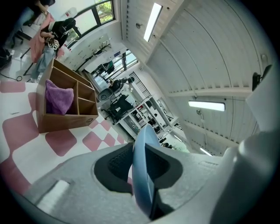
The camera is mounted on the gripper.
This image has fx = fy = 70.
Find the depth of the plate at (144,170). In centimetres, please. 7.5 centimetres
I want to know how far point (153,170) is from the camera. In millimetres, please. 72 millimetres
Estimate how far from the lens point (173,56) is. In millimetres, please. 1430 millimetres
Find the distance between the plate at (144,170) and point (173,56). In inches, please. 91.4 inches
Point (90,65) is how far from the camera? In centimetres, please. 211.4 centimetres
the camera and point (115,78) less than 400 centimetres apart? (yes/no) No
